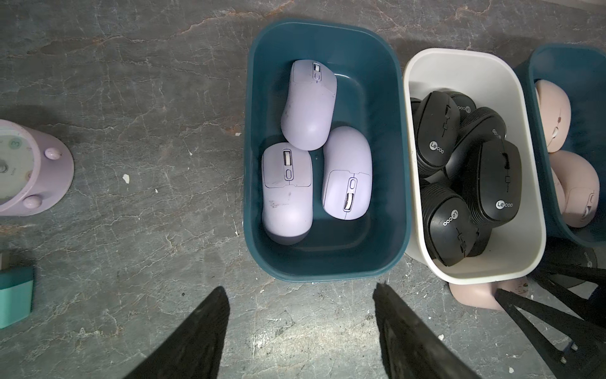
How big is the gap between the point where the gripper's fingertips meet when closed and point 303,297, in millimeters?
176

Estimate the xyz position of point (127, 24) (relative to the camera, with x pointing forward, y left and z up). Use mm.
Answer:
(257, 214, 178)

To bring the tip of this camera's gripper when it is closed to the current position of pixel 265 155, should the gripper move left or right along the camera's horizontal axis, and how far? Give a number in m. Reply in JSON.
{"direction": "left", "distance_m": 0.042}

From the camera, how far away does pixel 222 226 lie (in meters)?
0.247

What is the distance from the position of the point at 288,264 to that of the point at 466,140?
248mm

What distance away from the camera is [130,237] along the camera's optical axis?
0.231 m

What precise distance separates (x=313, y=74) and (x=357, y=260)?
20.1cm

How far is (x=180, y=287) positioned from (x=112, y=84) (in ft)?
0.760

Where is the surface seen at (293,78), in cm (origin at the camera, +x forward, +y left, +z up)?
(24.2, 1.1, 11.0)

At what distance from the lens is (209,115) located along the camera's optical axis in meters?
0.260

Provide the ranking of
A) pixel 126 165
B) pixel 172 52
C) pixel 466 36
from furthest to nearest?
1. pixel 466 36
2. pixel 172 52
3. pixel 126 165

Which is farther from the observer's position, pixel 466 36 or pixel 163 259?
pixel 466 36

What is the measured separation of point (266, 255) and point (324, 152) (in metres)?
0.131

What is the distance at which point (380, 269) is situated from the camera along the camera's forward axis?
0.201 m

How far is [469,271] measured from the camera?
0.773 ft

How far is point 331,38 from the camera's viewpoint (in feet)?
0.779

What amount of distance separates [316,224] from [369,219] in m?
0.068

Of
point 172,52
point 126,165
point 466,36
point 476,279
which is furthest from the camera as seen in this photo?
point 466,36

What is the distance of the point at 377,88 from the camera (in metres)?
0.265

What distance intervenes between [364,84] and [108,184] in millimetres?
325

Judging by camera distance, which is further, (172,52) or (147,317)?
(172,52)

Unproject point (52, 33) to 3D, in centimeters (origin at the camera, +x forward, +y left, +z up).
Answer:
(24.3, 28.8, 15.9)

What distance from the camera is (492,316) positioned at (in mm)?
289

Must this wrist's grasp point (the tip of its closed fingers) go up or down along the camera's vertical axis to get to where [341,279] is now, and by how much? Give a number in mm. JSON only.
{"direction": "down", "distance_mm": 34}

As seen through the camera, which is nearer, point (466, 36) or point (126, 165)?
point (126, 165)

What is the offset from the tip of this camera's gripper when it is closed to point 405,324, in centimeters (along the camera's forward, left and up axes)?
(-2.4, -3.4, 0.5)

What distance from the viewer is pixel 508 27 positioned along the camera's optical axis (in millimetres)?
357
